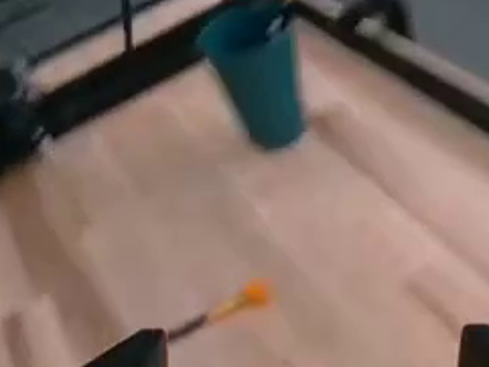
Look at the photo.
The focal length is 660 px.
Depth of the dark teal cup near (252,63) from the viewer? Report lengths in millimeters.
515 mm
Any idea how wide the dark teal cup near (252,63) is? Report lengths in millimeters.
63 mm
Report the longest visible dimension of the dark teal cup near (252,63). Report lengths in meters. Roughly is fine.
0.12 m
